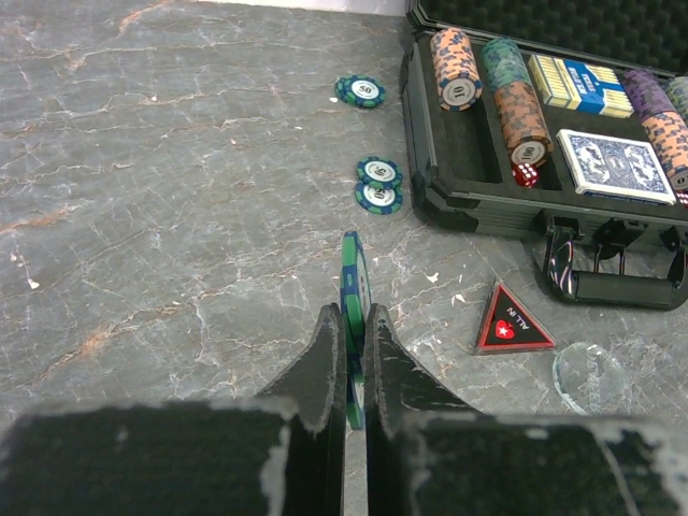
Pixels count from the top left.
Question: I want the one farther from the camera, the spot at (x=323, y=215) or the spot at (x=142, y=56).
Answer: spot at (x=142, y=56)

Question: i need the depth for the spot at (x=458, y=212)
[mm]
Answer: 352

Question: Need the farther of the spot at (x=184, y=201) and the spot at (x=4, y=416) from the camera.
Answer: spot at (x=184, y=201)

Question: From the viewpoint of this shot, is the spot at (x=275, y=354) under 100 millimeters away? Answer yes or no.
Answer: No

